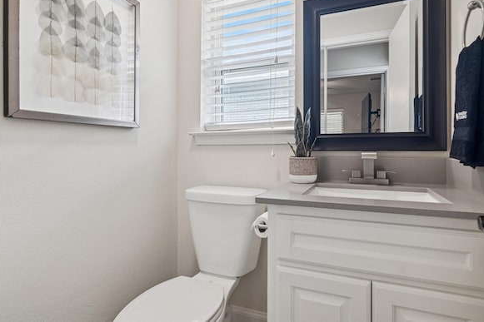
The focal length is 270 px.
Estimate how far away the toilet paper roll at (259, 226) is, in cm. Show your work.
Edge pixels: (264, 212), (265, 238)
Real size ≈ 11.2 cm
Apparent size = √((265 - 264)² + (238 - 212)²) = 26 px
Depth = focal length × real size / apparent size = 270 × 11.2 / 26 = 116.3 cm
